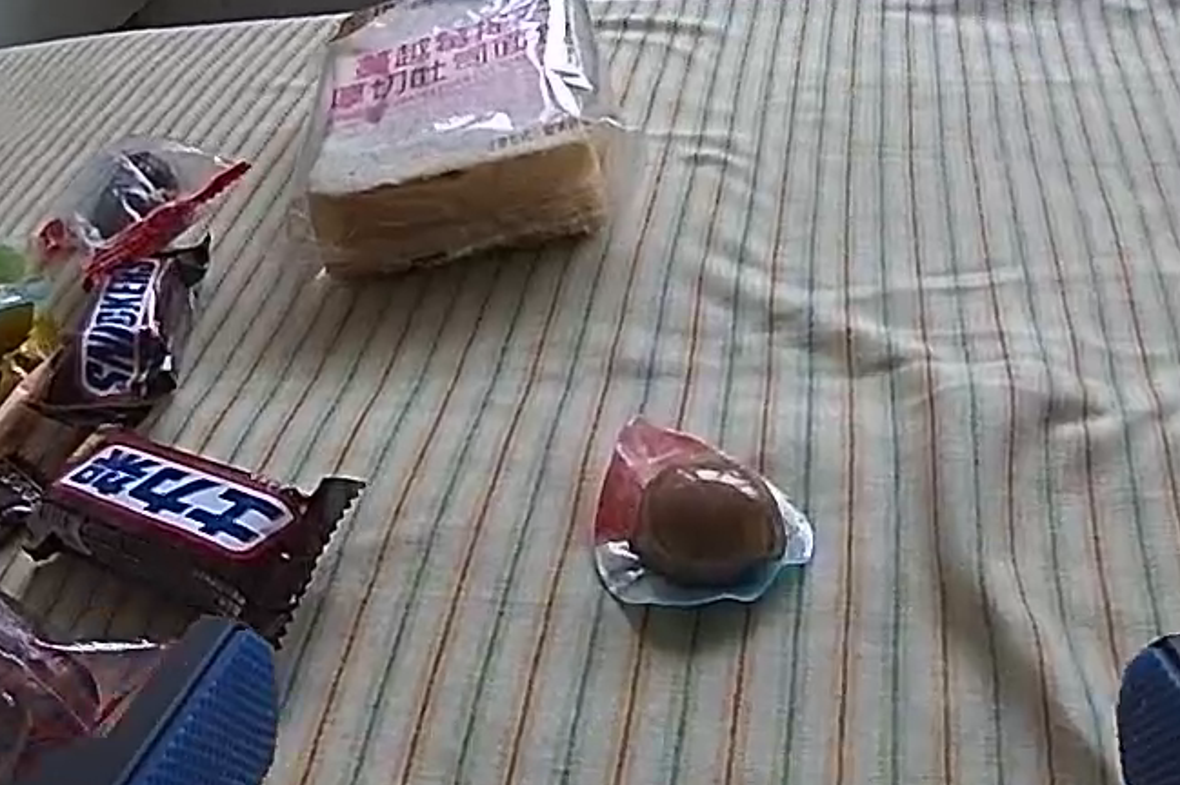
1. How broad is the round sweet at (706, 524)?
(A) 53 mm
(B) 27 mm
B
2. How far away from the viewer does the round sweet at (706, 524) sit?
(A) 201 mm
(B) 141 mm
A
